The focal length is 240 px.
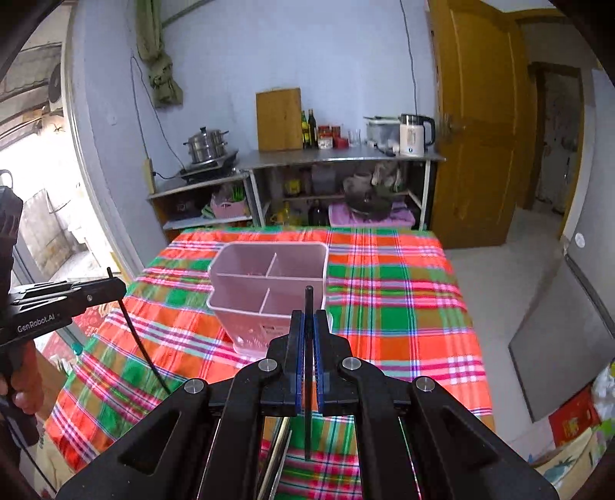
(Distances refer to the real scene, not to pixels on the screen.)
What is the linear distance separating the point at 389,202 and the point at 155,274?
1.321 meters

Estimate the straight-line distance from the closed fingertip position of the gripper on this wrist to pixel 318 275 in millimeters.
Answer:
192

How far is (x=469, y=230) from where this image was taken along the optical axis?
4.835ft

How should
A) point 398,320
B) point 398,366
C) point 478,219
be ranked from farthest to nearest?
point 478,219 → point 398,320 → point 398,366

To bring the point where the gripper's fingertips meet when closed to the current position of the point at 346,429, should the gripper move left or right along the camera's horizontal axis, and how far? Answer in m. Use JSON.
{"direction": "right", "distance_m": 0.048}

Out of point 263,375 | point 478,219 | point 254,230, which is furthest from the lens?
point 478,219

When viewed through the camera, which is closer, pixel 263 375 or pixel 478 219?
pixel 263 375

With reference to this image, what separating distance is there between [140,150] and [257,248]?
4.745 feet

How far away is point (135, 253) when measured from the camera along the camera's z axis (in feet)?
4.002

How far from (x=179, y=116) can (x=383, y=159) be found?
151.6cm

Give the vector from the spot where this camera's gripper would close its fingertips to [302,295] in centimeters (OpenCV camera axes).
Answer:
(-0.5, 1.0, 16.2)

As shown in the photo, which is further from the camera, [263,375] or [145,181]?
[145,181]

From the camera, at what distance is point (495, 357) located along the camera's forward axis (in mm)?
854

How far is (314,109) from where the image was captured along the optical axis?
4.559ft

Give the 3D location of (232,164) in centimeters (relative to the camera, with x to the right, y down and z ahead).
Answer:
(-47.2, -60.4, 138.9)

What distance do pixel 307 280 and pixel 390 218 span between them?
1242 mm

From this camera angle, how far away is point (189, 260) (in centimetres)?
55.1

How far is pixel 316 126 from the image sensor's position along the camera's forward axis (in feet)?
4.707

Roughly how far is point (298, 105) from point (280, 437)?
1.646 m

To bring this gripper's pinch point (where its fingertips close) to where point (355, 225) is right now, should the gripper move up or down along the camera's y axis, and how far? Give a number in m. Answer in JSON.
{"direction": "up", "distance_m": 0.229}

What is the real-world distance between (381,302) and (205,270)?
1.228 feet

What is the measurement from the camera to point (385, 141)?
1.299 m

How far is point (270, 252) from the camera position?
12.71 inches

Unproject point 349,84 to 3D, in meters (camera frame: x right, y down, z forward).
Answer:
(0.298, -1.169, 1.263)

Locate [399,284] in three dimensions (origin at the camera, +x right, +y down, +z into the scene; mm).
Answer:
(167, 46, 397)

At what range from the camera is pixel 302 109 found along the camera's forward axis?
1.392 meters

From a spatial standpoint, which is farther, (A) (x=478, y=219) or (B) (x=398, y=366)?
(A) (x=478, y=219)
